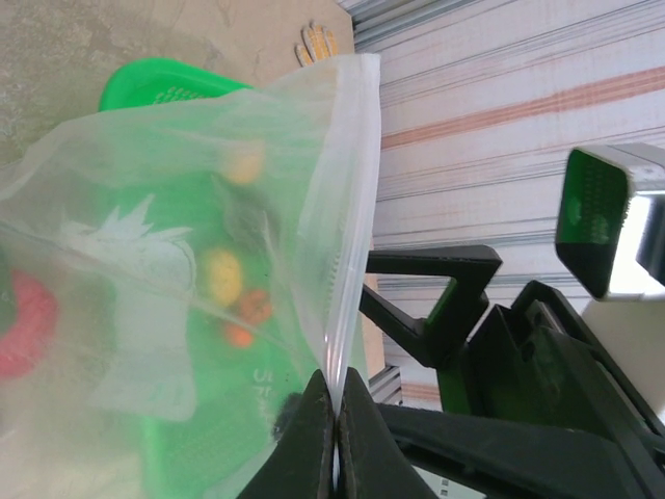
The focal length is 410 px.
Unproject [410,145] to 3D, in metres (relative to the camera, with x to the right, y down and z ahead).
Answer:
(0.167, -0.206, 0.817)

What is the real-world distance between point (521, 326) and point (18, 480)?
1.203 ft

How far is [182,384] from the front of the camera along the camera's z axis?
40.9cm

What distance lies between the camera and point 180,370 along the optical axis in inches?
16.10

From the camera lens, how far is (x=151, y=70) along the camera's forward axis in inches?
12.29

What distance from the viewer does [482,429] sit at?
0.340ft

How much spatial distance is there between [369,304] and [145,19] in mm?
405

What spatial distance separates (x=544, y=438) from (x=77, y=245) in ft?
1.192

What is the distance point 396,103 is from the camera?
0.828 meters

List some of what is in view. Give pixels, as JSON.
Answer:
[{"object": "zipper", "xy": [360, 208]}]

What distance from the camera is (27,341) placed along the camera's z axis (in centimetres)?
31.0

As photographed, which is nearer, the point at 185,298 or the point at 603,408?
the point at 603,408

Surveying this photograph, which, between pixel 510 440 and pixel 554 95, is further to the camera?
pixel 554 95

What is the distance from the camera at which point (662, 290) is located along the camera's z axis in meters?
0.116

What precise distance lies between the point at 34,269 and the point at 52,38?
19.6 cm

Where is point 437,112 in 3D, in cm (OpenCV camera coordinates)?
(21.3, -26.0, 78.5)

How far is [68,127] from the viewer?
34.2cm

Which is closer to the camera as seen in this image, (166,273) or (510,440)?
(510,440)
